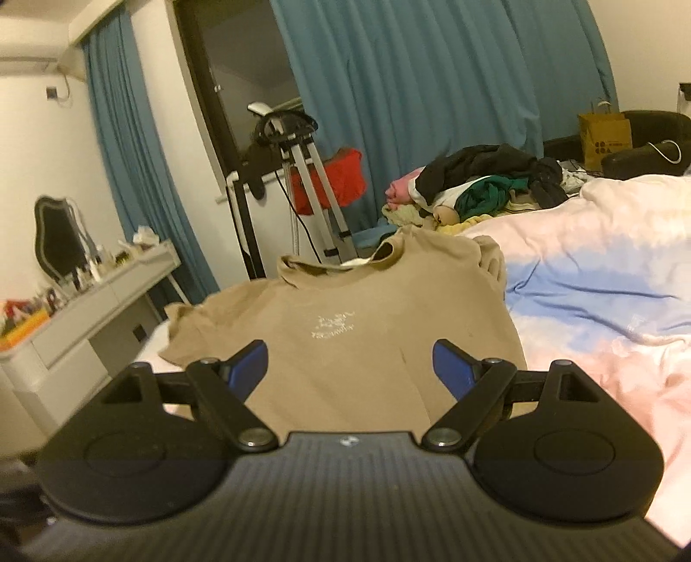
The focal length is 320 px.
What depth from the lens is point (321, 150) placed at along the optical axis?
1.496m

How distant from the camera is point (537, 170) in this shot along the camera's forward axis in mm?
1017

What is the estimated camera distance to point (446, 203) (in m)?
1.132

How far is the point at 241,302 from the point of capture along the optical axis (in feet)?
1.956

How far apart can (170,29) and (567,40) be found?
2370mm

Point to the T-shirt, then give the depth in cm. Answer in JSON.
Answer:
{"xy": [346, 346], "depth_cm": 39.3}

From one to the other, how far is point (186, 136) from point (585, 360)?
2176 millimetres

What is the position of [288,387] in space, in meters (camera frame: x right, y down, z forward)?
(-0.073, 0.135, 0.354)

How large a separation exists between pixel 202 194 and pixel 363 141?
1.090 m

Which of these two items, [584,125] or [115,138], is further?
[115,138]

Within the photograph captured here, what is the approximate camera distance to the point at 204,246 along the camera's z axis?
78.48 inches

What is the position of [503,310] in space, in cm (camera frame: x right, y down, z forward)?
(17.4, 4.4, 33.6)

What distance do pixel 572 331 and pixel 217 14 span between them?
7.889 feet

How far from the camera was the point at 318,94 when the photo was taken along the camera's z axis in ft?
4.640

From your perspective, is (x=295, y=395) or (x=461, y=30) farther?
(x=461, y=30)

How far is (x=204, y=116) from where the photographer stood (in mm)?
1738

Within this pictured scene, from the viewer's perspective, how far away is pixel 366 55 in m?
1.290
